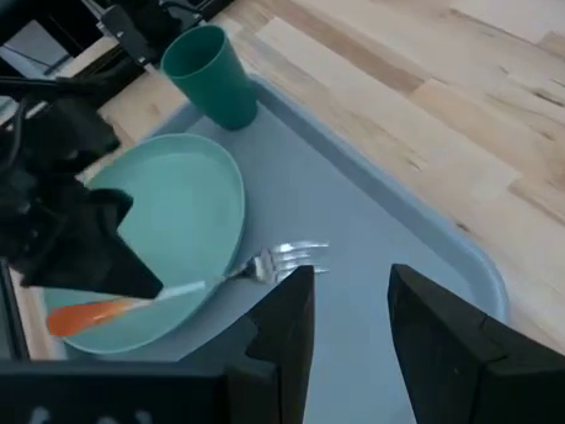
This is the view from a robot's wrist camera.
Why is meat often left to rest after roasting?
Resting helps the meat hold on to its juices when it is cut.
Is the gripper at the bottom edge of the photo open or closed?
The gripper is open, with a gap between its two fingers.
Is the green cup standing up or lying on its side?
Standing upright
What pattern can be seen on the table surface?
Wood grain in planks
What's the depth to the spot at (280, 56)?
21.4 inches
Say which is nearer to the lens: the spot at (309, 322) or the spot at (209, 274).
the spot at (309, 322)
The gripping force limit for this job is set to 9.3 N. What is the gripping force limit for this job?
9.3 N
